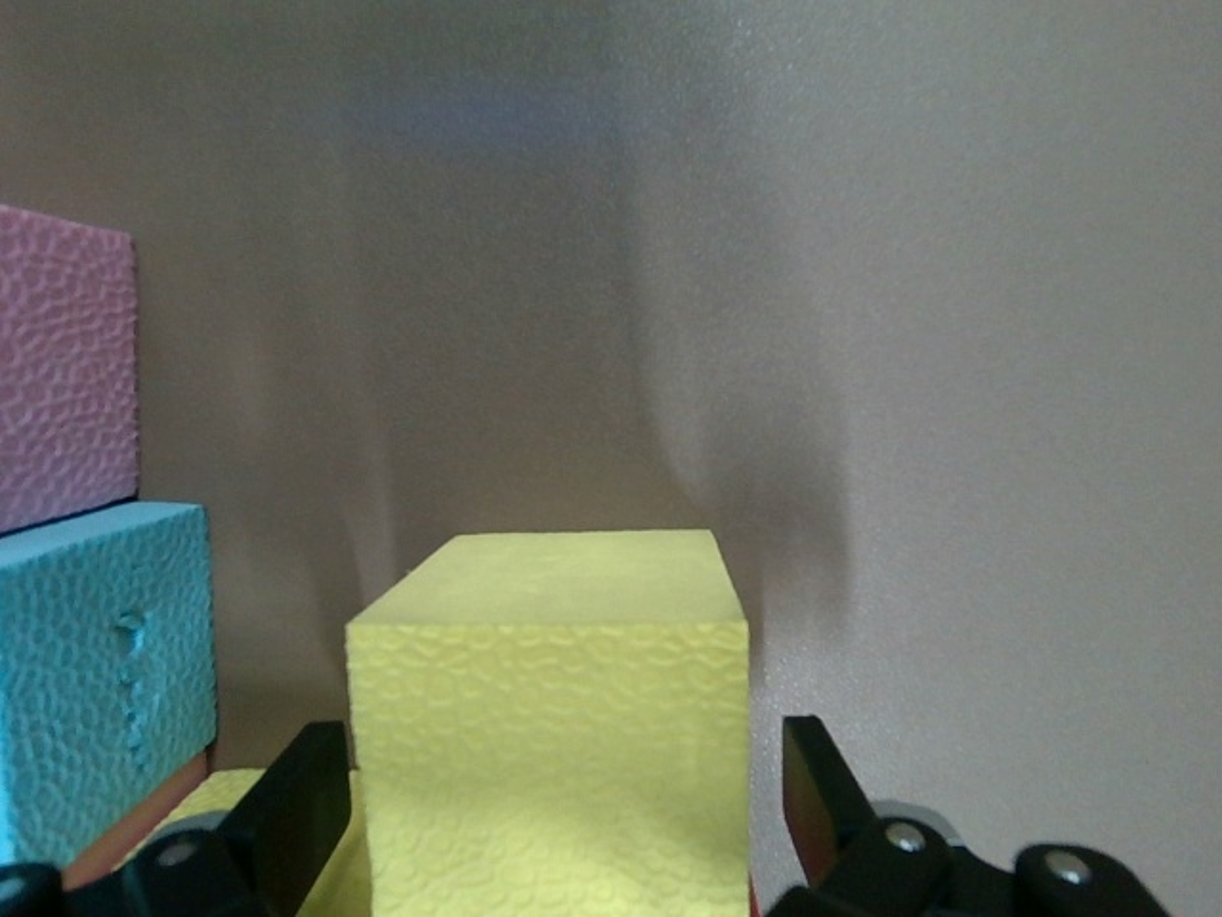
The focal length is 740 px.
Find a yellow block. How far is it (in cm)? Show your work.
Location: (556, 669)
Edge pixels: (350, 724), (747, 724)
Apparent size = 747 - 350 = 397 px
Physical size ~ 5.9 cm
Distance from the camera = focal length * physical size / apparent size = 740 * 5.9 / 397 = 11.0 cm
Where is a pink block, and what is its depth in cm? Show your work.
Location: (67, 365)
Edge pixels: (69, 222), (69, 514)
Apparent size = 514 - 222 = 292 px
Physical size ~ 5.9 cm
Distance from the camera = focal length * physical size / apparent size = 740 * 5.9 / 292 = 15.0 cm
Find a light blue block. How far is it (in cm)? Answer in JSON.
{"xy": [96, 669], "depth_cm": 14.0}
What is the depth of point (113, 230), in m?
0.17
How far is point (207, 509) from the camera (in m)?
0.18
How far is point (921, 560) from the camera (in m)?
0.17
